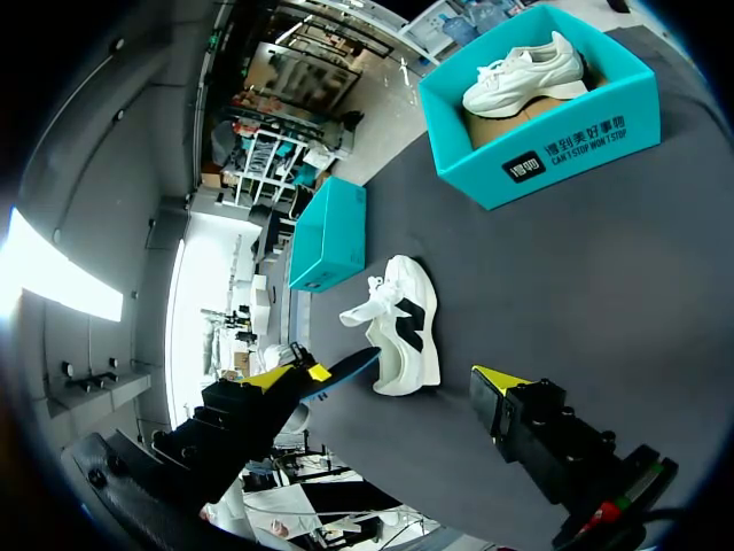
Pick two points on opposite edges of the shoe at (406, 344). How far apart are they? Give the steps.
Actual size ≈ 23.9 cm
Endpoints: (374, 278), (426, 384)
Size in pixels = √((426 − 374)² + (384 − 278)²) = 118 px
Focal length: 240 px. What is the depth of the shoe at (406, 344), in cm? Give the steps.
Distance from the camera = focal length × actual size ÷ size in pixels = 240 × 23.9 ÷ 118 = 48.6 cm
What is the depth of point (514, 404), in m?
0.068
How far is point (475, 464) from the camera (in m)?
0.319
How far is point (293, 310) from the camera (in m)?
1.386
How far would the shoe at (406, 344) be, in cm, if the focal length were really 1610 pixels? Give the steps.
Distance from the camera = focal length × actual size ÷ size in pixels = 1610 × 23.9 ÷ 118 = 326.1 cm
